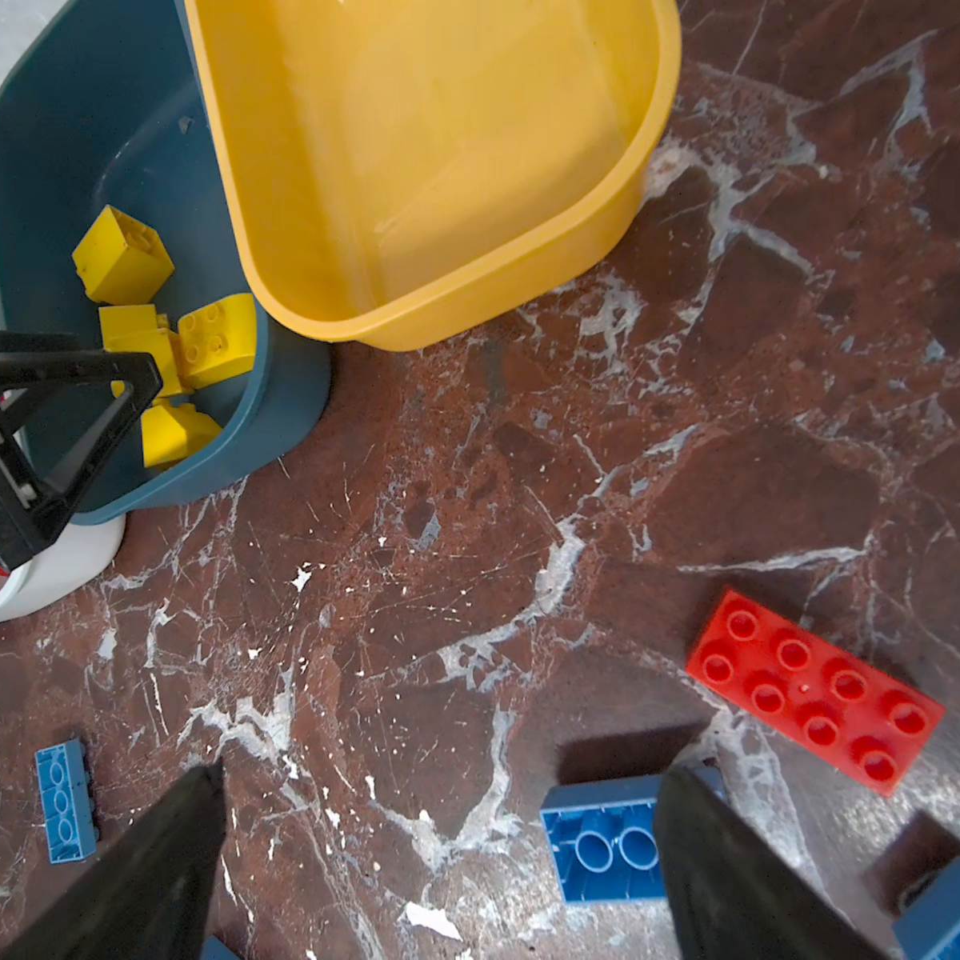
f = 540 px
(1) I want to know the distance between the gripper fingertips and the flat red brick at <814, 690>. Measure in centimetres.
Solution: 14.7 centimetres in a straight line.
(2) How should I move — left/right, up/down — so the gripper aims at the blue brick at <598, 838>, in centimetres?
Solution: The move is 6.3 centimetres to the right and 11.2 centimetres down.
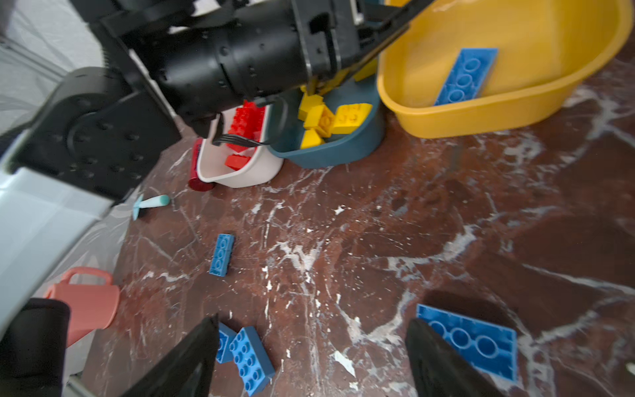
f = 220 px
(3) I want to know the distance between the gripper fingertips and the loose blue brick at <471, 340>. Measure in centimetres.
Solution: 15.7 centimetres in a straight line.
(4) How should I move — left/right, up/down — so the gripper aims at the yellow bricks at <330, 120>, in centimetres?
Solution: The move is 3.5 centimetres to the right and 3.7 centimetres up.
